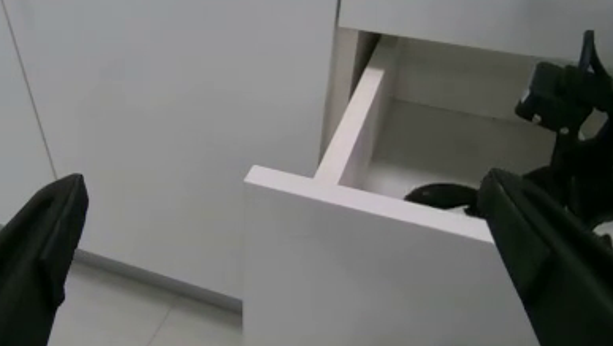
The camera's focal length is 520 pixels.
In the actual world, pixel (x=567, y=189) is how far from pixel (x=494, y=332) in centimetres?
around 14.1 cm
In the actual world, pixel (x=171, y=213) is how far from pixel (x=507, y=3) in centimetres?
around 44.9 cm
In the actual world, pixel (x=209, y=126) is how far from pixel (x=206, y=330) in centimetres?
around 36.3 cm
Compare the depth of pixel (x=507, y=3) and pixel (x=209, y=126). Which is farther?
pixel (x=209, y=126)
